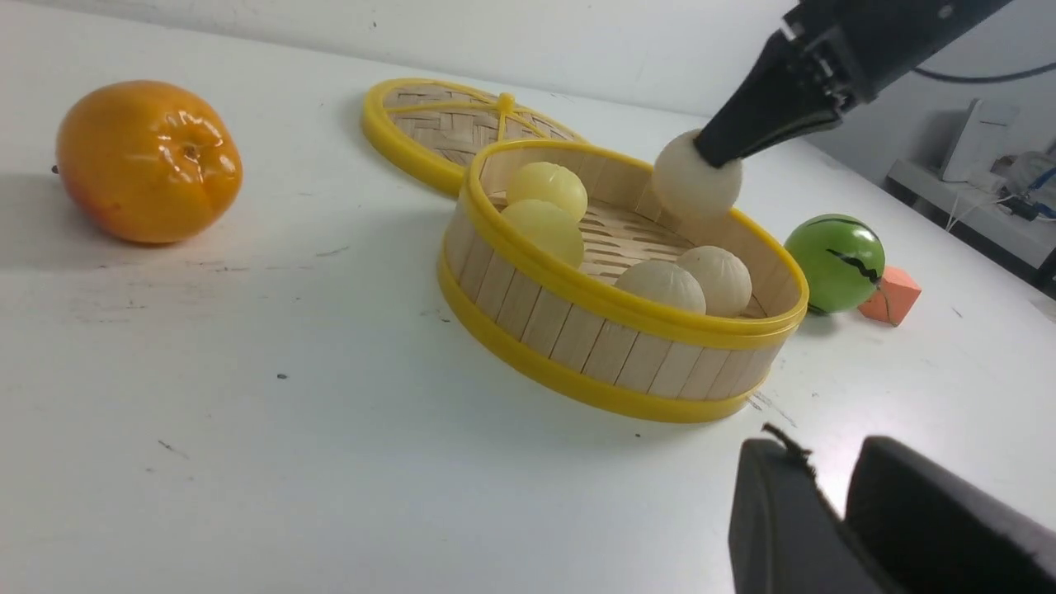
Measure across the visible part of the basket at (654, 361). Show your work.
Real size ≈ 19.8 cm
Edges: (457, 203), (770, 365)
Size in the image = √((770 - 457)² + (365 - 203)²) = 352 px
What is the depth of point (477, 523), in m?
0.302
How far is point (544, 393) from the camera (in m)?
0.388
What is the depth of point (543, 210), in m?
0.424
